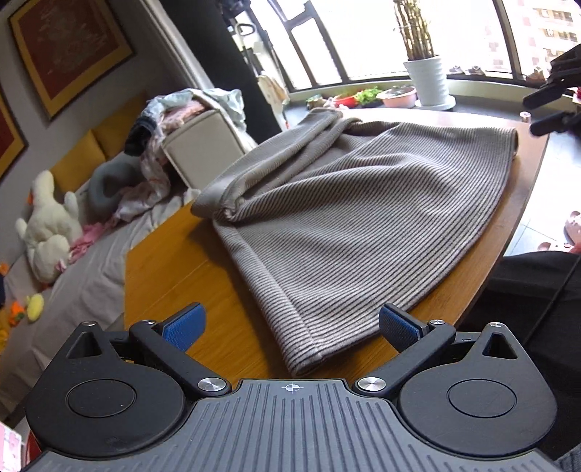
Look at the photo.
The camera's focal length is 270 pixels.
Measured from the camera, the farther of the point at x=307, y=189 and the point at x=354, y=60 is the point at x=354, y=60.
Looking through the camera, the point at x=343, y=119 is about 400 mm away.
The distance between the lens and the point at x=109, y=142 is 1254 mm.
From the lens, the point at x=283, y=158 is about 379 mm away.
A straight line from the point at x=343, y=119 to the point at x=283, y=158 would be 122 mm long.
